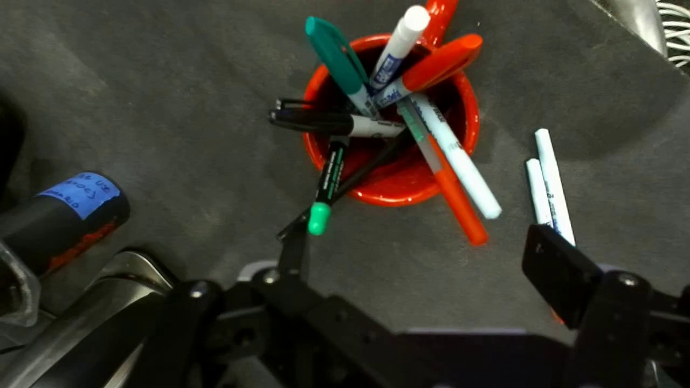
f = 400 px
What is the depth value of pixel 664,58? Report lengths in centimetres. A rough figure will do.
Roughly 23 centimetres.
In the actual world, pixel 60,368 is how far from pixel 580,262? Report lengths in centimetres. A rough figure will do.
It comes to 34 centimetres.
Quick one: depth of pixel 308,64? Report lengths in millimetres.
284 millimetres.
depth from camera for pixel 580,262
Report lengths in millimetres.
Looks like 127 millimetres.
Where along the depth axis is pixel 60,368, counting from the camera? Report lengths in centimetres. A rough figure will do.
The depth is 29 centimetres.
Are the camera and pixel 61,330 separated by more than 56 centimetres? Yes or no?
no
